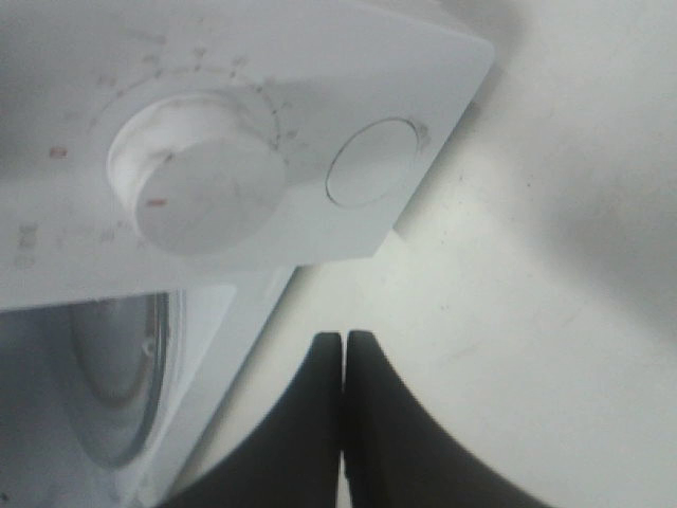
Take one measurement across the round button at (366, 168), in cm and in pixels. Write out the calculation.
Actual size ≈ 3.4 cm
Edge pixels: (334, 201), (410, 125)
Size in the image = sqrt((410 - 334)^2 + (201 - 125)^2) = 107 px
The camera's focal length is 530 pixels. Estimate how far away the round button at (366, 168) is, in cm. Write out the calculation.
Depth = focal length * actual size / size in the image = 530 * 3.4 / 107 = 16.8 cm
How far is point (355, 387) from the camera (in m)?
0.093
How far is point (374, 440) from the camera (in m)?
0.076
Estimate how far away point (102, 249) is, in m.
0.135
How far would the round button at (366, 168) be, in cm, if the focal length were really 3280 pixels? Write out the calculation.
Depth = focal length * actual size / size in the image = 3280 * 3.4 / 107 = 104.2 cm
